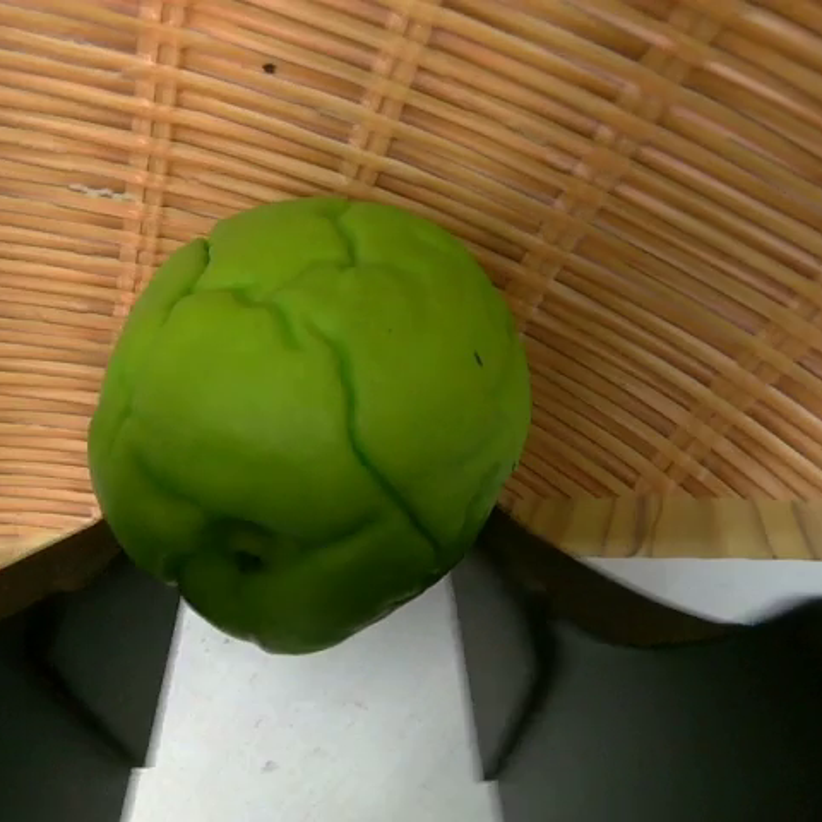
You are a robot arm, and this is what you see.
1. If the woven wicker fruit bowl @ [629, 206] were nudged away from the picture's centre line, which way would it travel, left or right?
right
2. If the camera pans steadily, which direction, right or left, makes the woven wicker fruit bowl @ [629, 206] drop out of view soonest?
left
